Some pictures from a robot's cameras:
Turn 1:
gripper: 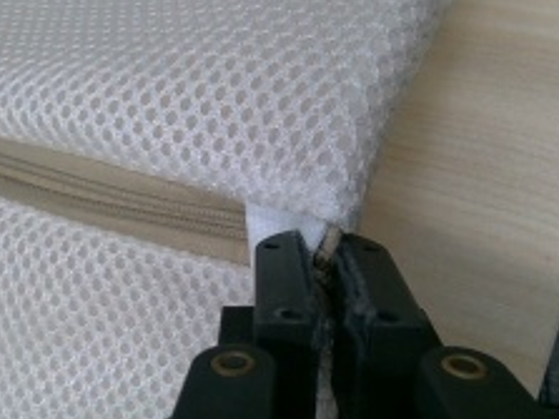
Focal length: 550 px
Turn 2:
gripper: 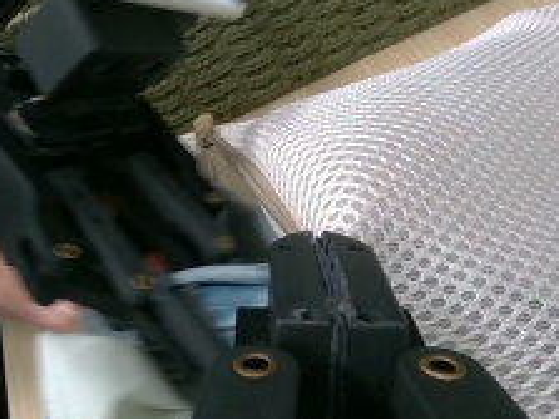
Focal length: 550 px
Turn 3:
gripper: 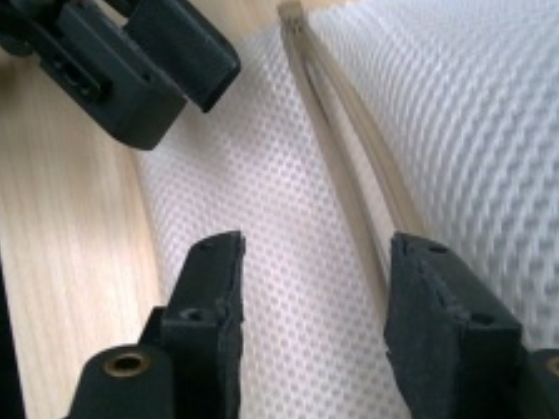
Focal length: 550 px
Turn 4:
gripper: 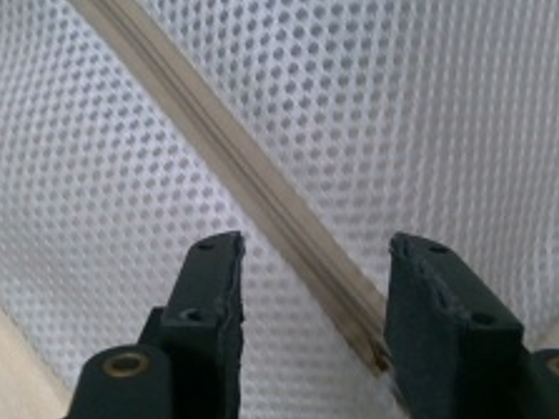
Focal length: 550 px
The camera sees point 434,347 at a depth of 7.7 cm.
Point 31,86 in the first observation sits 14.1 cm from the camera.
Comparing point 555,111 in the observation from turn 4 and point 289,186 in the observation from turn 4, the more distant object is point 555,111 in the observation from turn 4.
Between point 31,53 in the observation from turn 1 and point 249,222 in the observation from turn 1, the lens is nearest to point 249,222 in the observation from turn 1.
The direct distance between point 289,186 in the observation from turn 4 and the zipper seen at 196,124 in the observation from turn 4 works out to 3.1 cm.
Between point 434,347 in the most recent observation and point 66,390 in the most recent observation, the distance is 14.2 cm.
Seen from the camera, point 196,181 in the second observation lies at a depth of 19.7 cm.
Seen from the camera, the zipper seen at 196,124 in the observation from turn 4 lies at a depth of 13.8 cm.
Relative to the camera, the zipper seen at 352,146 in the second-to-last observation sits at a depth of 20.7 cm.
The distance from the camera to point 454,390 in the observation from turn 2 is 6.4 cm.
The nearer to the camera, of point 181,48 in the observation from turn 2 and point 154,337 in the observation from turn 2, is point 154,337 in the observation from turn 2.
